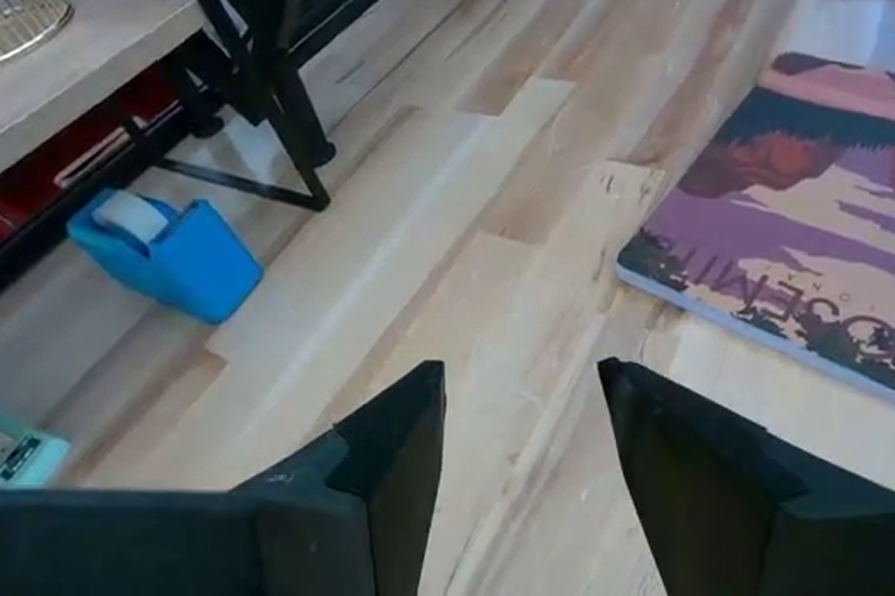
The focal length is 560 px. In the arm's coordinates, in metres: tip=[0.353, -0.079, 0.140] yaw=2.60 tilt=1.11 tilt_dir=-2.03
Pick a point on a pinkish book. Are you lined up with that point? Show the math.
Pinkish book: at (822, 238)
Spot straight below the gripper: (553, 590)
Offset right in the image ~ 0.153 m
Offset up in the image ~ 0.151 m
Image right, in the arm's axes = (cos(yaw), sin(yaw)) = (cos(2.60), sin(2.60)) = (-0.857, 0.516)
Image up, in the arm's axes = (-sin(yaw), cos(yaw)) = (-0.516, -0.857)
Move = offset right * image right + offset up * image up = 0.153 * (-0.857, 0.516) + 0.151 * (-0.516, -0.857) = (-0.209, -0.050) m
New position = tip + move = (0.353, -0.079) + (-0.209, -0.050) = (0.144, -0.129) m
Length of the move = sqrt((-0.209)**2 + (-0.050)**2) = 0.215 m
Lined up (within 0.02 m)? 0.215 >= 0.02, so no
